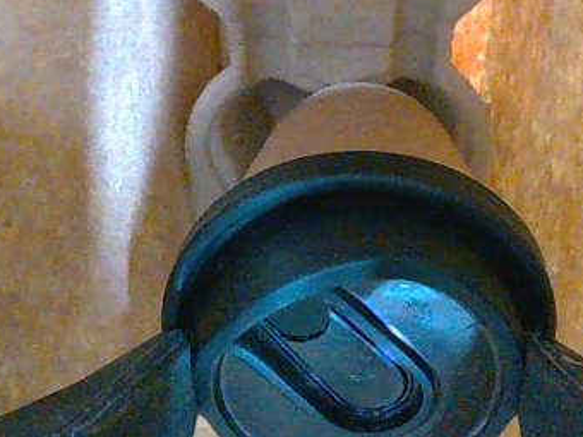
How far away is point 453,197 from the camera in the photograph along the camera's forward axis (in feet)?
0.430

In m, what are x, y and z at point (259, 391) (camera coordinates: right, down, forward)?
(-0.006, 0.035, 0.139)

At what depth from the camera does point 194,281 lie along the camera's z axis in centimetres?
14.3

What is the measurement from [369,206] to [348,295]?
0.018 metres

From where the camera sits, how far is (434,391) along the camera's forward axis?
134 mm

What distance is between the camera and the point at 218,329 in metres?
0.126

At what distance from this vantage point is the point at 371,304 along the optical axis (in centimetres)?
13.0

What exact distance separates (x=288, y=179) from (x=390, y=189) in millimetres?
20

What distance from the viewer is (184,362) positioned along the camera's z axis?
0.118m

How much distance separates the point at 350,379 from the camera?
0.138 metres

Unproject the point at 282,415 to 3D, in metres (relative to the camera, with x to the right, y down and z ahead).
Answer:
(-0.002, 0.041, 0.140)

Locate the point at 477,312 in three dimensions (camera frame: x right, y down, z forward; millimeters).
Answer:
(35, 18, 123)

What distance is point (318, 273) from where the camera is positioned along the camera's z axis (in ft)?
0.397

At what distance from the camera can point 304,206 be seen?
5.30 inches

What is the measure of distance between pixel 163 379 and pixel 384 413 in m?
0.052

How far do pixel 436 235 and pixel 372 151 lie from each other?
2.3 centimetres

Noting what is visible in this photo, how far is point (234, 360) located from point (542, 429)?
5.7 centimetres
